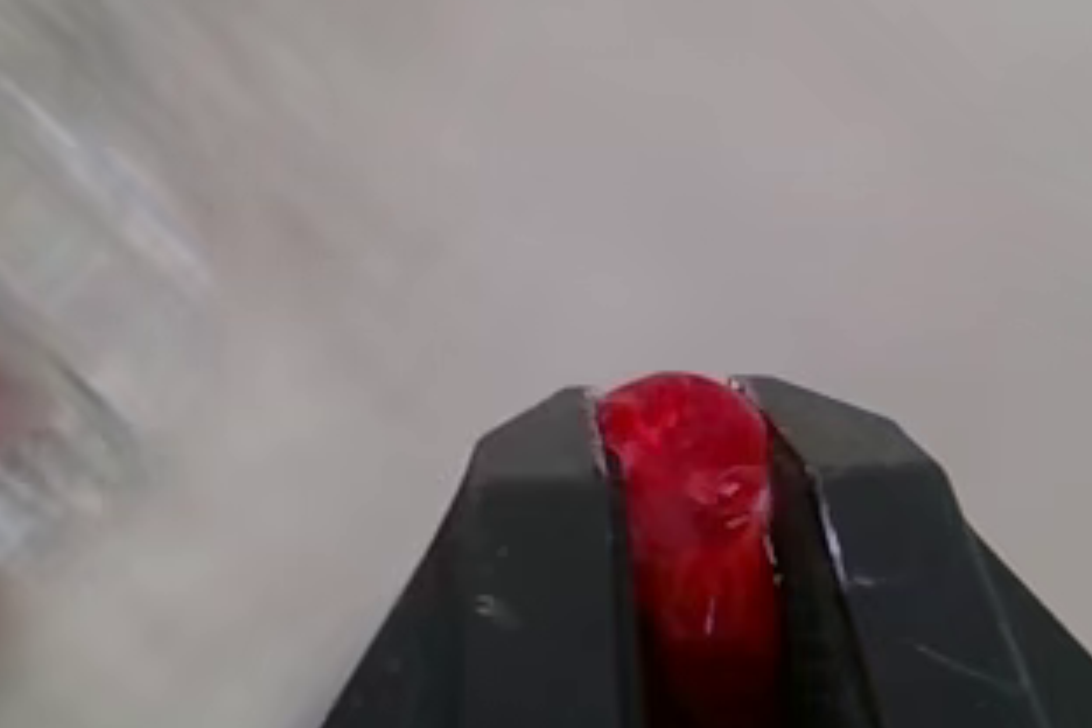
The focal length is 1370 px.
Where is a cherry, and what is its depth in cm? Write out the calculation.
Pixel: (684, 491)
Edge pixels: (683, 375), (697, 724)
Apparent span = √((697 - 683)² + (724 - 375)²) = 349 px
True span ≈ 2.1 cm
Distance = focal length × true span / apparent span = 1370 × 2.1 / 349 = 8.2 cm
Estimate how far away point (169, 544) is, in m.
0.257
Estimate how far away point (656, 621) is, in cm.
7.4
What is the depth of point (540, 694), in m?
0.061
